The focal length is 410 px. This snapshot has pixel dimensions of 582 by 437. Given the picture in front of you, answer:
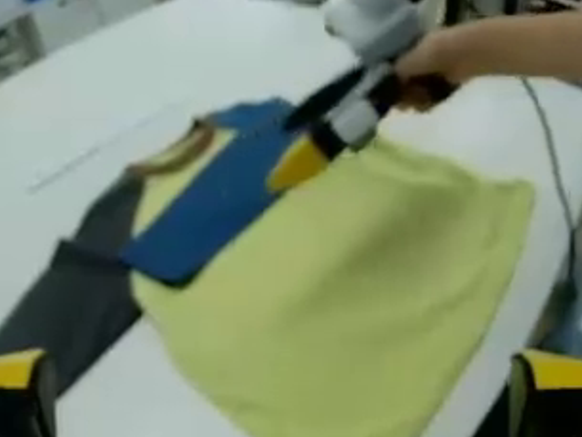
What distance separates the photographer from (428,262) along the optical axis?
35.3 cm

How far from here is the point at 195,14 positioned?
0.95 metres

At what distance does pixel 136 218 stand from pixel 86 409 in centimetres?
21.8

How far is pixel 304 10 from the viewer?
0.88 m

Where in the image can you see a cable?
(550,145)

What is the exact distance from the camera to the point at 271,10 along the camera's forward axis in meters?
0.90

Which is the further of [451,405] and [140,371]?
[140,371]

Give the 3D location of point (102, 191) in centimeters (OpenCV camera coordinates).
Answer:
(-23.6, -3.1, 46.8)

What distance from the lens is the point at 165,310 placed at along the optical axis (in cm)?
34.2

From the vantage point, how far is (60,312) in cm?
34.5

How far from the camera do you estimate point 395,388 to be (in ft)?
0.91

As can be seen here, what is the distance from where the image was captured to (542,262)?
33.8 centimetres

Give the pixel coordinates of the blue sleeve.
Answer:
(207, 208)

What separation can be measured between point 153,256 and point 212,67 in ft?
1.42

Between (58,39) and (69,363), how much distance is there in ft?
7.35

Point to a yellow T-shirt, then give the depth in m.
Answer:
[359, 294], 0.338 m

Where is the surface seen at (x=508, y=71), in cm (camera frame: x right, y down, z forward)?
(19.0, -12.3, 29.8)

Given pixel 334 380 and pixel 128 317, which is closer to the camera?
pixel 334 380

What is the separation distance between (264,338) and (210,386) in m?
0.06

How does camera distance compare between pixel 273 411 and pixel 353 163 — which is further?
pixel 353 163
